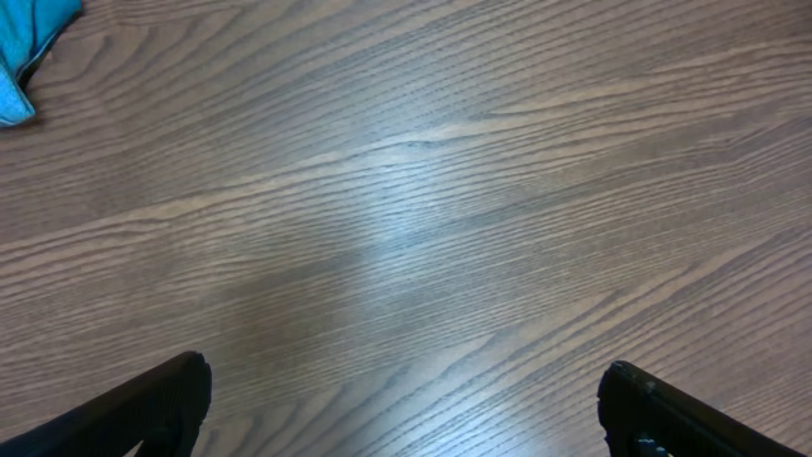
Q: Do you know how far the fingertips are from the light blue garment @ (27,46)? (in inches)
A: 13.1 inches.
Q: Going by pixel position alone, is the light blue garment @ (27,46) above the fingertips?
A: Yes.
